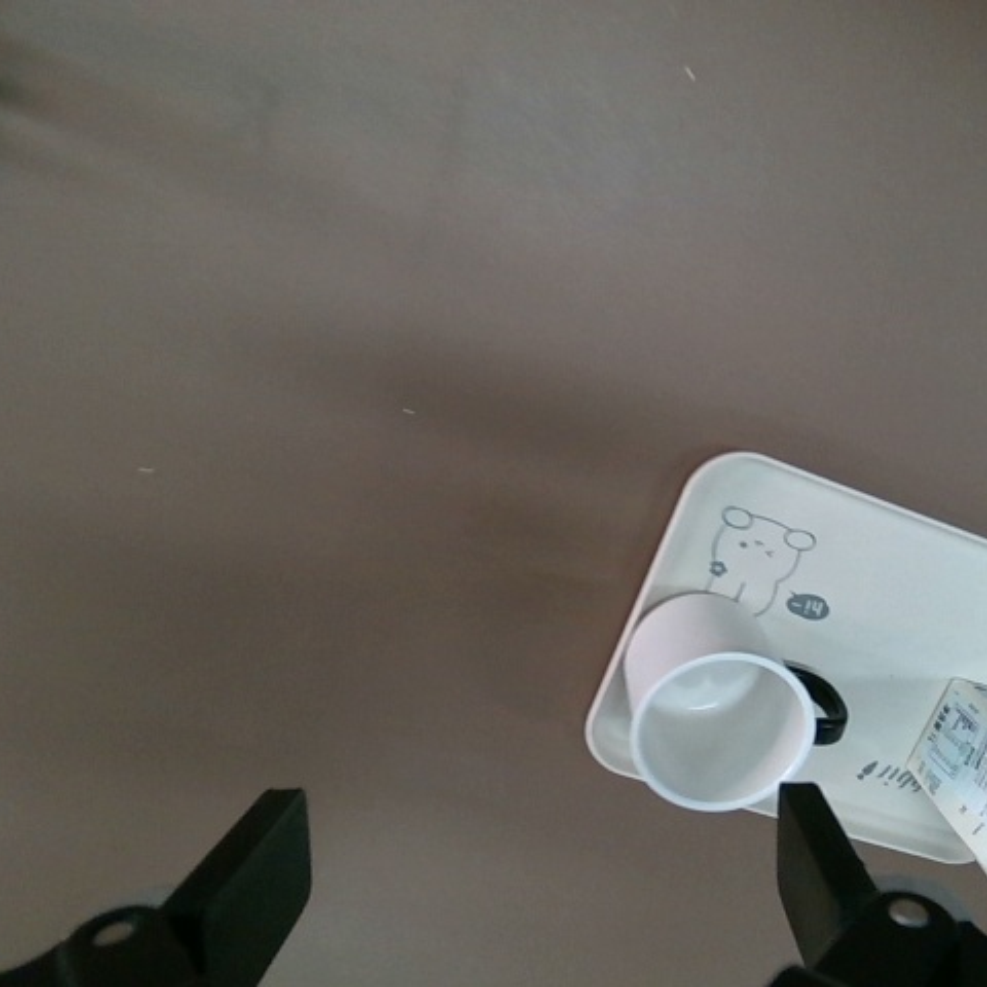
Would lining up on the white cup @ (722, 728) mean heading right?

Yes.

Approach-axis distance from fingertips to the white cup @ (722, 728), please. Measure in inches. Leave out the unit.

12.2

